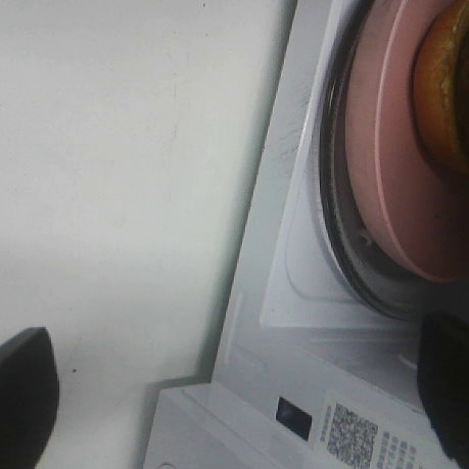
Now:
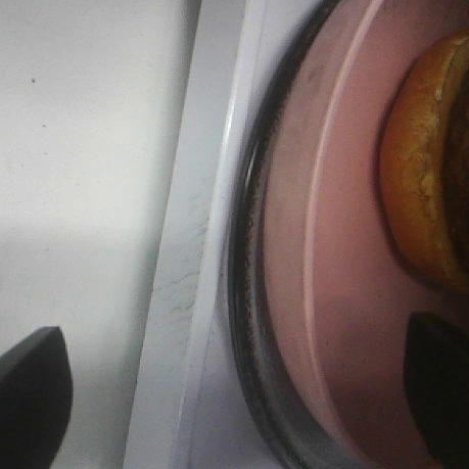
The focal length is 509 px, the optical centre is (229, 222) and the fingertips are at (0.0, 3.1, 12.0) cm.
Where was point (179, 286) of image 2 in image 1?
[286, 140]
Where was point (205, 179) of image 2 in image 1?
[308, 72]
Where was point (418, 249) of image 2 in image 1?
[436, 132]
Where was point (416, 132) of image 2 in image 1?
[439, 51]
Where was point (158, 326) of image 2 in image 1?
[269, 167]
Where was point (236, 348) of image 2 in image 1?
[321, 185]
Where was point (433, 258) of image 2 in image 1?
[445, 137]
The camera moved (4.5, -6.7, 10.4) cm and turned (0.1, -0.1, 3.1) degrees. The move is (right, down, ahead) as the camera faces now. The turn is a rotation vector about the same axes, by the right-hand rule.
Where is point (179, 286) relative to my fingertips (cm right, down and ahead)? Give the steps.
In image 1: (286, 140)
Lens distortion: small
With the camera's turn undone = (286, 140) rotated by (-0.1, 0.1, -3.1) degrees = (282, 138)
Shift in y = 138 - 286 = -148 px
Pixels from centre = 138 - 222 = -84 px
Depth = (focal length * move down - pixels from centre * move ahead) / shift = (509 * (-6.7) - (-84) * 10.4) / (-148) = (-3410.3 - (-873.6)) / (-148) = -2536.7 / (-148) = 17.1 cm
Right of the camera = (x - centre x) * depth / focal length = (179 - 229) * 17.1 / 509 = -1.7 cm
Down from the camera = (y - centre y) * depth / focal length = (286 - 222) * 17.1 / 509 = 2.2 cm
From the fingertips = (right, down, depth) - fingertips = (-1.7, 2.2, 17.1) - (0.0, 3.1, 12.0) = (-1.7, -0.9, 5.1) cm
Between the fingers? no
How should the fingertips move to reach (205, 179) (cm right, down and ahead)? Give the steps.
In image 1: (308, 72)
Lens distortion: small
With the camera's turn undone = (308, 72) rotated by (-0.1, 0.1, -3.1) degrees = (301, 69)
Shift in y = 69 - 179 = -110 px
Pixels from centre = 69 - 222 = -153 px
Depth = (focal length * move down - pixels from centre * move ahead) / shift = (509 * (-6.7) - (-153) * 10.4) / (-110) = (-3410.3 - (-1591.2)) / (-110) = -1819.1 / (-110) = 16.5 cm
Right of the camera = (x - centre x) * depth / focal length = (205 - 229) * 16.5 / 509 = -0.8 cm
Down from the camera = (y - centre y) * depth / focal length = (179 - 222) * 16.5 / 509 = -1.4 cm
From the fingertips = (right, down, depth) - fingertips = (-0.8, -1.4, 16.5) - (0.0, 3.1, 12.0) = (-0.8, -4.5, 4.5) cm
Between the fingers? no
